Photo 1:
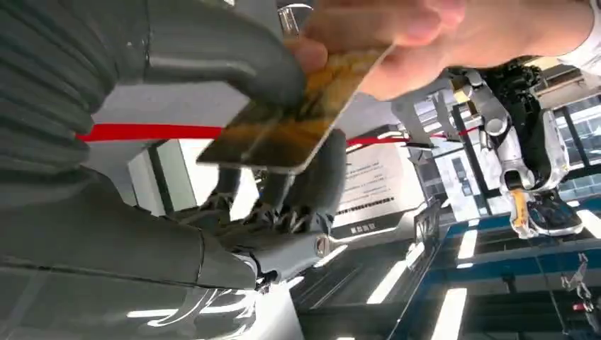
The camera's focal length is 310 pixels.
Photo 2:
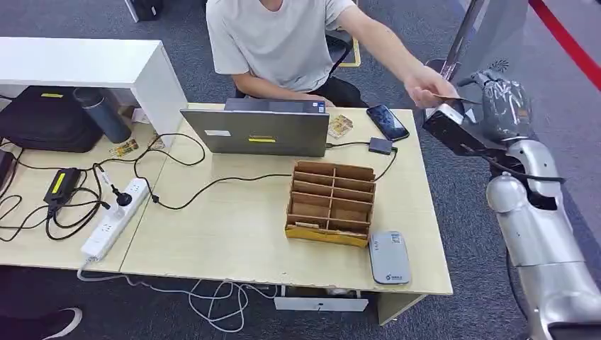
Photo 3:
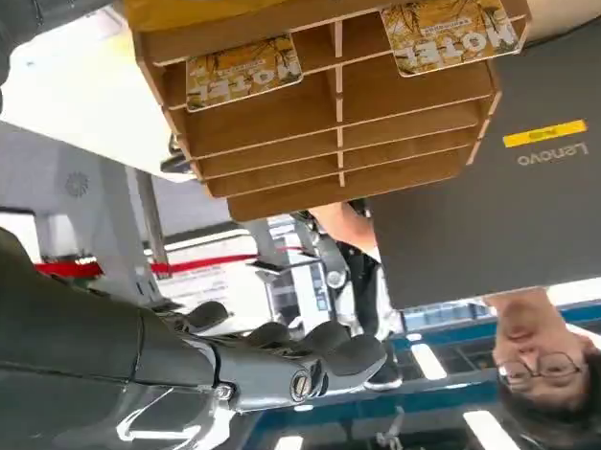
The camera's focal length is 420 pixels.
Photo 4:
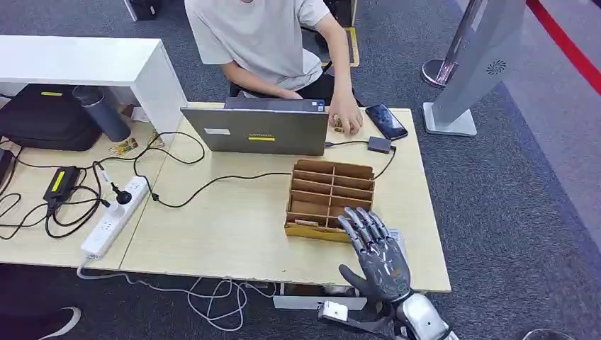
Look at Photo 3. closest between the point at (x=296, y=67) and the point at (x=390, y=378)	the point at (x=296, y=67)
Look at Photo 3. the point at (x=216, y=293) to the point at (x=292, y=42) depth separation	24.6 ft
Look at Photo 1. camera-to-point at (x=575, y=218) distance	5.2 ft
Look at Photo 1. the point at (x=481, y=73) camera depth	5.4 ft
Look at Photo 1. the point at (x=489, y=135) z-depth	5.0 ft
